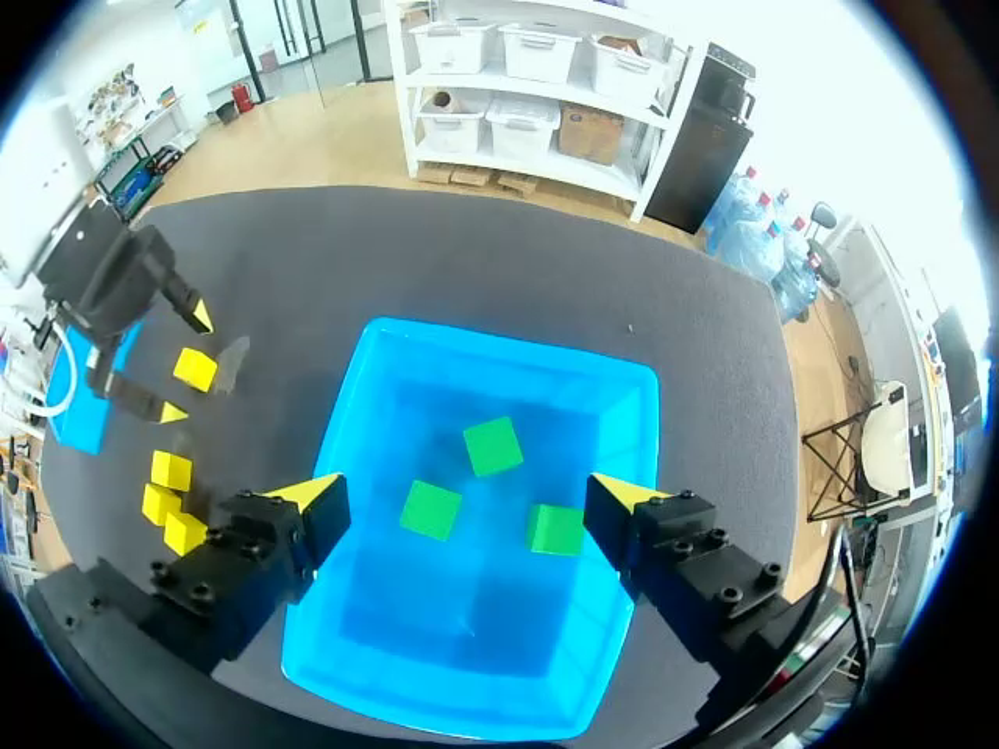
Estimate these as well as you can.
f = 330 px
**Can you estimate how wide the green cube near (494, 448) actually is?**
29 millimeters

